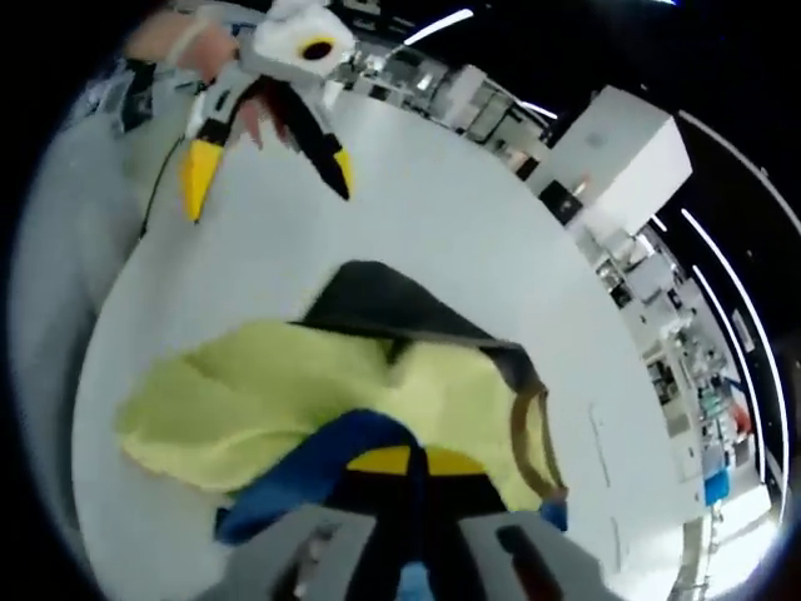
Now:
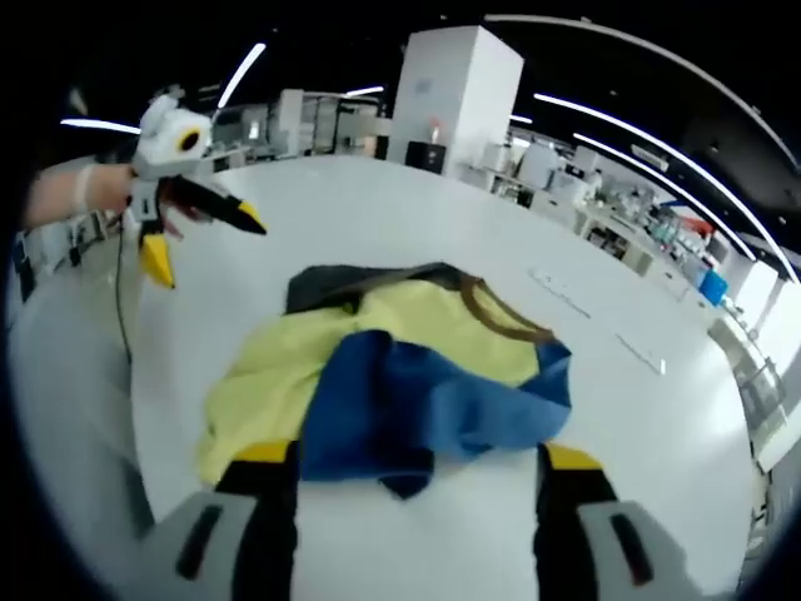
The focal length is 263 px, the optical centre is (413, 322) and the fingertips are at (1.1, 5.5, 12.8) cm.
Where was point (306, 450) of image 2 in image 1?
[223, 529]
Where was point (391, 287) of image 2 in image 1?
[450, 350]
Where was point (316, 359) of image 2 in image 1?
[301, 417]
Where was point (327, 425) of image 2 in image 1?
[261, 515]
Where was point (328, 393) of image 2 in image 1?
[287, 477]
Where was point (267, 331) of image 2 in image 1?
[268, 333]
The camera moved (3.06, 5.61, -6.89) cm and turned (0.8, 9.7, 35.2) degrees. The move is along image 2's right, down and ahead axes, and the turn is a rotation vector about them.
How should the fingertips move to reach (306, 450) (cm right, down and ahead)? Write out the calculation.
Same point in image 1: (223, 529)
Lens distortion: too large to triangulate
Depth ~ 13.3 cm
Right of the camera ~ -6.3 cm
Down from the camera ~ 7.5 cm
From the fingertips = (right, down, depth) - fingertips = (-6.3, 7.5, 13.3) - (1.1, 5.5, 12.8) = (-7.4, 2.0, 0.5) cm
Between the fingers? no
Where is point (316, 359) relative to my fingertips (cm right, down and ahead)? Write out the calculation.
Same point in image 1: (301, 417)
Lens distortion: too large to triangulate
Depth ~ 17.5 cm
Right of the camera ~ -6.9 cm
Down from the camera ~ 2.6 cm
From the fingertips = (right, down, depth) - fingertips = (-6.9, 2.6, 17.5) - (1.1, 5.5, 12.8) = (-8.0, -2.9, 4.7) cm
Between the fingers? no
